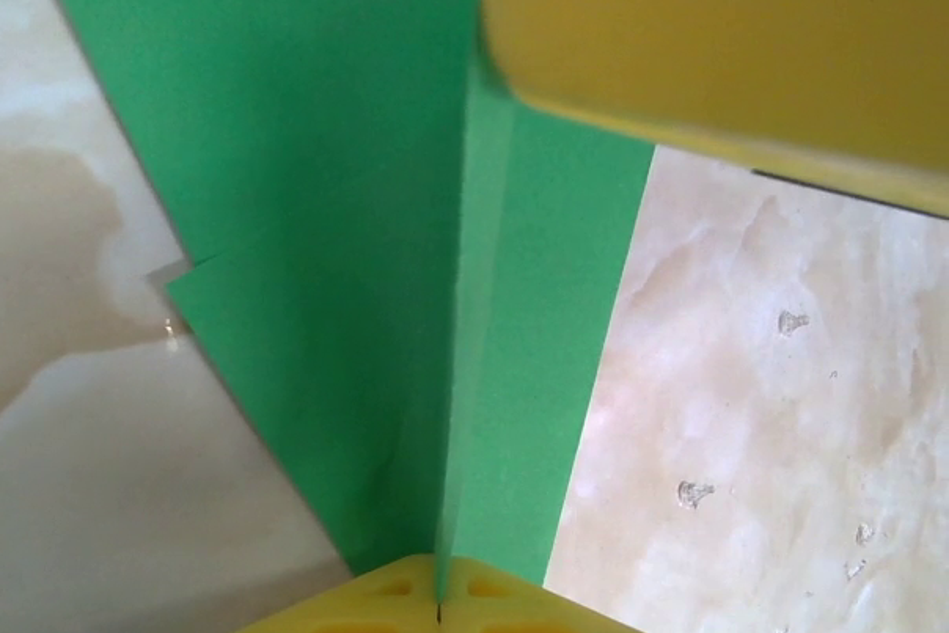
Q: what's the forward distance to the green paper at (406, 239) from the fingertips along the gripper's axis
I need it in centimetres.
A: 1.8 centimeters
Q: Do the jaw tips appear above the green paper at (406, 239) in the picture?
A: no
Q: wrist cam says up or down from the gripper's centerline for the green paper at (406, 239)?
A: up
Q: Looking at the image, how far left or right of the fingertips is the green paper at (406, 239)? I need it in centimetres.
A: 0.5 centimeters left
